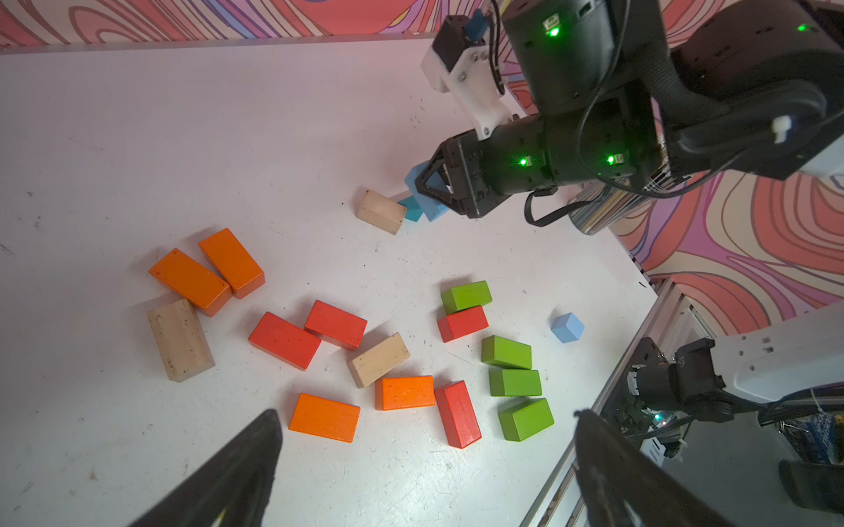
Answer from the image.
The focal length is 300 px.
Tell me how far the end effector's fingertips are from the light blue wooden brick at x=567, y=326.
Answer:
410 mm
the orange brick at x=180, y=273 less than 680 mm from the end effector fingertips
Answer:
yes
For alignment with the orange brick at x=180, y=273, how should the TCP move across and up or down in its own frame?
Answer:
224 mm left, 46 mm down
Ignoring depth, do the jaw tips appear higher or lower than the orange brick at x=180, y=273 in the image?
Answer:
lower
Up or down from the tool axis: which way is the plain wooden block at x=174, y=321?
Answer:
down
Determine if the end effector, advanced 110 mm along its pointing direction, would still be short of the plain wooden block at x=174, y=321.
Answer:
yes
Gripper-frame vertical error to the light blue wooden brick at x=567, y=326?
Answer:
196 mm down
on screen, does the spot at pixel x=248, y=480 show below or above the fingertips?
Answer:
below
